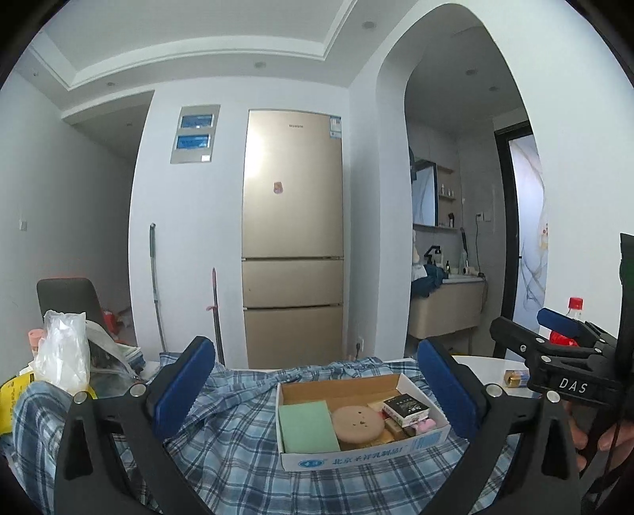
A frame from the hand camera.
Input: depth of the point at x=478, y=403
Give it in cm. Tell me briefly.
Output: The z-distance from the camera to the point at x=478, y=403 is 5.9 cm.
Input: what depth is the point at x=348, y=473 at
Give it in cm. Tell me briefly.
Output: The distance between the lens and the point at x=348, y=473 is 22.5 cm.
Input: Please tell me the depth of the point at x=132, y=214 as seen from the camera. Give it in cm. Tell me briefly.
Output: In camera coordinates, the point at x=132, y=214 has a depth of 138.4 cm.
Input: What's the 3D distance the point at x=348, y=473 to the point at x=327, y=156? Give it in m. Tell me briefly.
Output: The 3D distance between the point at x=348, y=473 and the point at x=327, y=156 comes to 1.301 m.
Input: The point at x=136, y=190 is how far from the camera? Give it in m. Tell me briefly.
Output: The distance from the camera to the point at x=136, y=190 is 1.373 m.
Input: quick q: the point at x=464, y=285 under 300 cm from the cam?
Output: Yes
